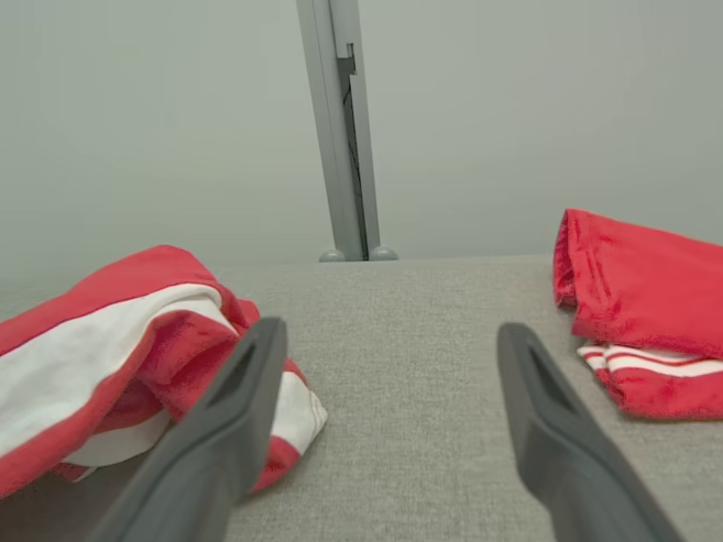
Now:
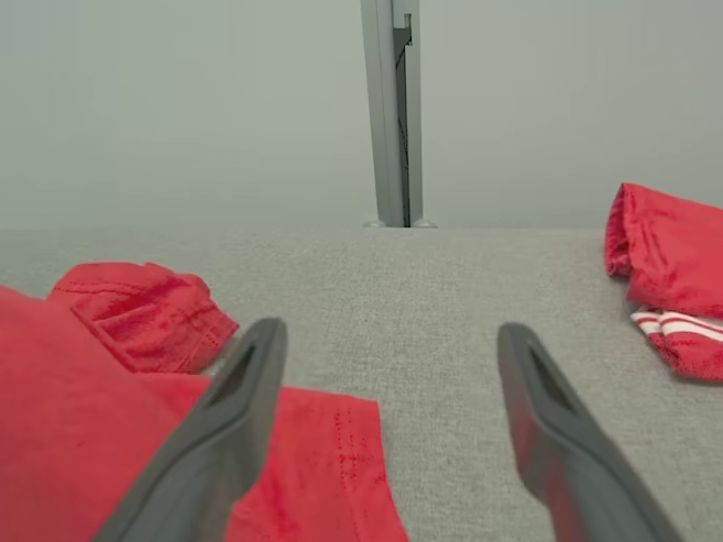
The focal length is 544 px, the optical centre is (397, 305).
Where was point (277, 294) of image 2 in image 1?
hidden
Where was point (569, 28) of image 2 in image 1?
[511, 50]
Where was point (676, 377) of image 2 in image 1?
[623, 416]
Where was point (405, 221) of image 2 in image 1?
[363, 250]
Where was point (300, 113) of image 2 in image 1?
[248, 146]
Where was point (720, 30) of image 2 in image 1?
[659, 46]
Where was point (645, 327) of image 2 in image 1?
[592, 362]
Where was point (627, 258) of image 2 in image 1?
[572, 289]
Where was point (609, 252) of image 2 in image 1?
[557, 280]
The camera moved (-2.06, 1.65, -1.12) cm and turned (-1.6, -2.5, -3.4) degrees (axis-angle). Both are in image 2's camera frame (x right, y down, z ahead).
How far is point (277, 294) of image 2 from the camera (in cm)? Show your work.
Same point in image 1: hidden, so can't triangulate
Estimated depth ≈ 34.7 cm
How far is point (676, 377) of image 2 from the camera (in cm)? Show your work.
Same point in image 1: (623, 416)
Lens distortion: small
With the camera's turn undone = (623, 416) rotated by (1.6, 2.5, 3.4) degrees = (643, 416)
Disparity in y = 416 - 377 = 39 px
Pixels from centre = 416 - 305 = 111 px
Depth = (focal length × move down - pixels from centre × move ahead) / disparity = (544 × 1.65 - 111 × (-1.12)) / 39 = (897.6 - (-124.32)) / 39 = 1021.92 / 39 = 26.2 cm
